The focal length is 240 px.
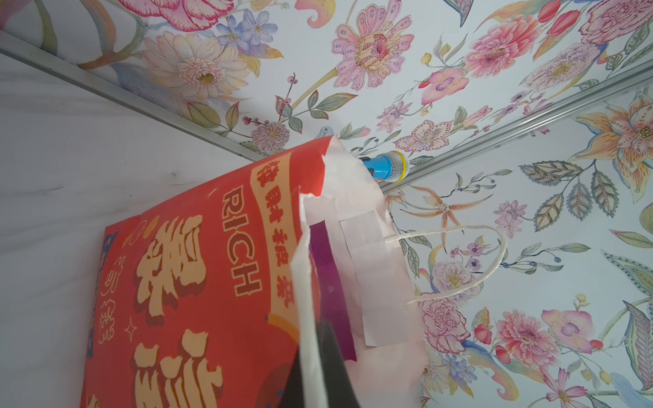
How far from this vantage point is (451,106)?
0.583 metres

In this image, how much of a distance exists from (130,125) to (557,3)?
2.221ft

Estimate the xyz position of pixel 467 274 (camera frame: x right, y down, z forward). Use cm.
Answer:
(40.2, 18.8, 71.8)

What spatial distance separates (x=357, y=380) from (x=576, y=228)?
2.367 ft

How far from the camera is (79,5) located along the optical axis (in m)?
0.250

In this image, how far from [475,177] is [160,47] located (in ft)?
2.644

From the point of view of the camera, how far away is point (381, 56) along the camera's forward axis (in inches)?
16.43

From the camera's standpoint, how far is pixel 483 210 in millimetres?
723

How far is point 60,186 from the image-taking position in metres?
0.233

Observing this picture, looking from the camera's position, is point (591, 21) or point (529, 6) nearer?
point (529, 6)

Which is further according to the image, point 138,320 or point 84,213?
point 84,213

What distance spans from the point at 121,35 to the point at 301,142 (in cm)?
35.5

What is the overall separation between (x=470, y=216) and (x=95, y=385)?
824 mm

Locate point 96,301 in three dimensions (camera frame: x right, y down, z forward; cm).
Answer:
(-21.3, 8.4, 21.9)

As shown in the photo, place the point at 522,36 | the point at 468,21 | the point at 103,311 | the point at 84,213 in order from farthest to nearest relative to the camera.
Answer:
the point at 522,36 → the point at 468,21 → the point at 84,213 → the point at 103,311

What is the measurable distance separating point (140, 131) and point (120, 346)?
10.33 inches

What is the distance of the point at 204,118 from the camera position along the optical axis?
1.407ft

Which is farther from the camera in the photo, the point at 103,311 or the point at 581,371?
the point at 581,371

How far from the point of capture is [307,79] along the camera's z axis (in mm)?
426

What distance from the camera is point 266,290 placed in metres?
0.109

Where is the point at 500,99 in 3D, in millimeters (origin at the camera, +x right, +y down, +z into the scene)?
(416, -236, 595)

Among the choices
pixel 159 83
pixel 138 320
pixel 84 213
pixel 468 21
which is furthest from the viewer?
pixel 468 21

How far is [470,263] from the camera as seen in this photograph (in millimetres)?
720
